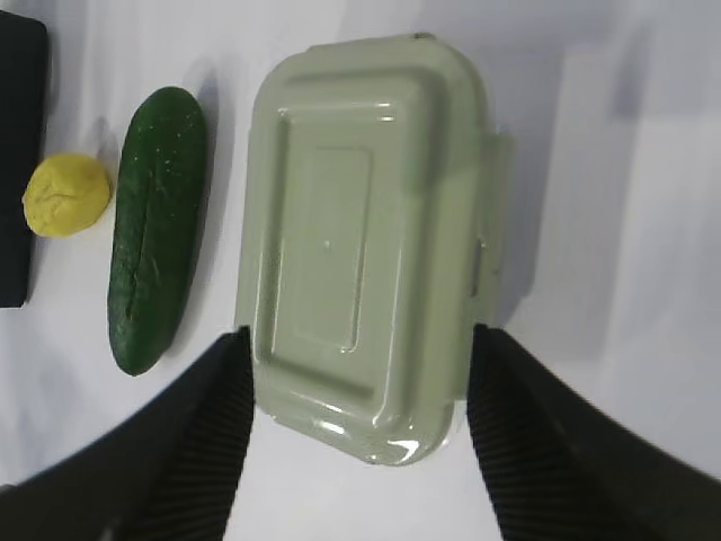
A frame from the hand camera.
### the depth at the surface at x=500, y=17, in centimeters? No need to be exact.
21 cm from the camera.

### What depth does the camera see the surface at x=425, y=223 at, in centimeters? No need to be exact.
Looks like 17 cm.

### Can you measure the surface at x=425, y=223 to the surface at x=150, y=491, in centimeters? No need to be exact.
I'd say 12 cm.

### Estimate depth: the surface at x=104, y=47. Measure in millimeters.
I'd estimate 387 mm.

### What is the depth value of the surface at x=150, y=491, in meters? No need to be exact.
Roughly 0.07 m from the viewpoint.

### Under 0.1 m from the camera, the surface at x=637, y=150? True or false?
False

